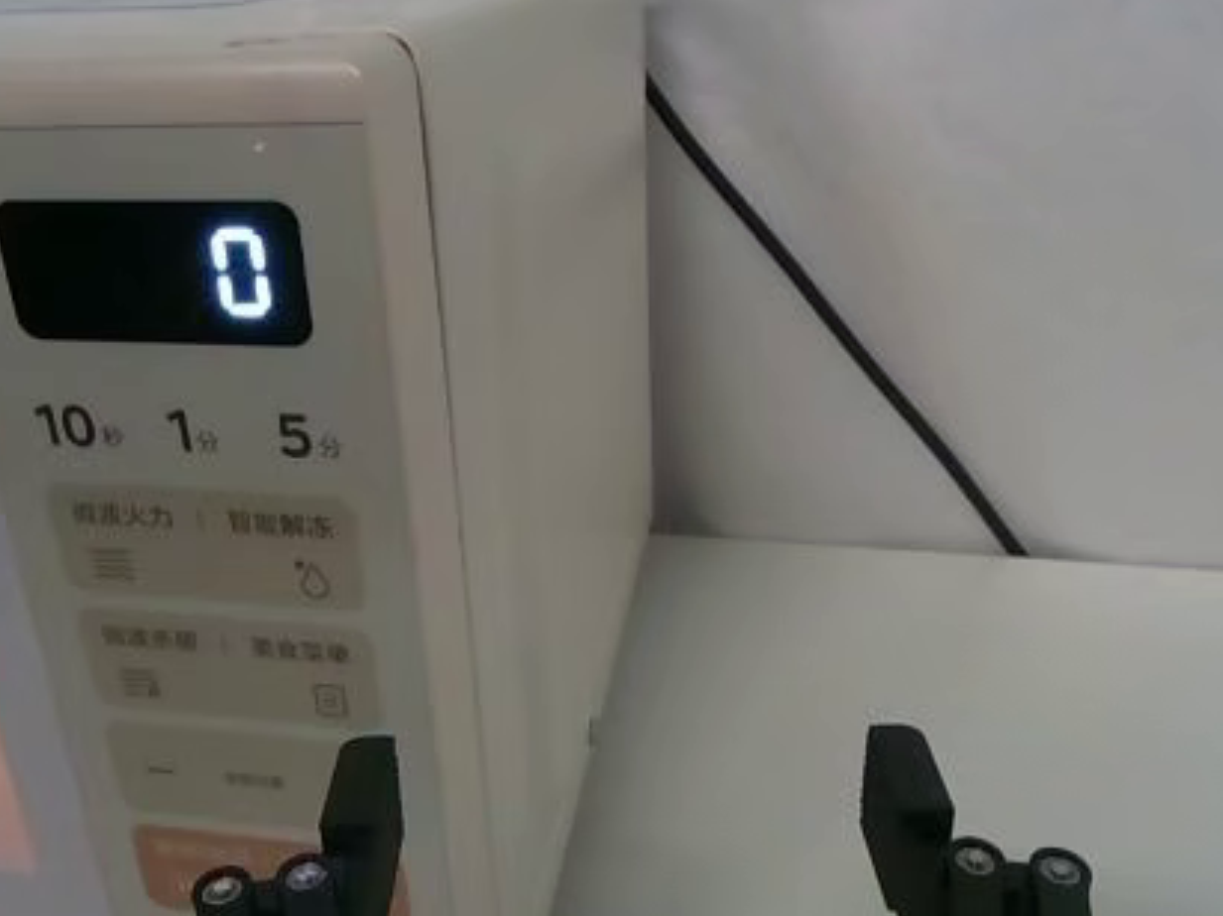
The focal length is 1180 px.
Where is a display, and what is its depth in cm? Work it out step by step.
Position in the image: (153, 269)
Edges: (153, 200), (153, 343)
Apparent size = 343 - 200 = 143 px
Real size ≈ 2.4 cm
Distance = focal length × real size / apparent size = 1180 × 2.4 / 143 = 19.8 cm
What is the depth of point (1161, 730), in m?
0.394
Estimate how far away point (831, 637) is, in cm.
45.2
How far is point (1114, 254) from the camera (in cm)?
43.4
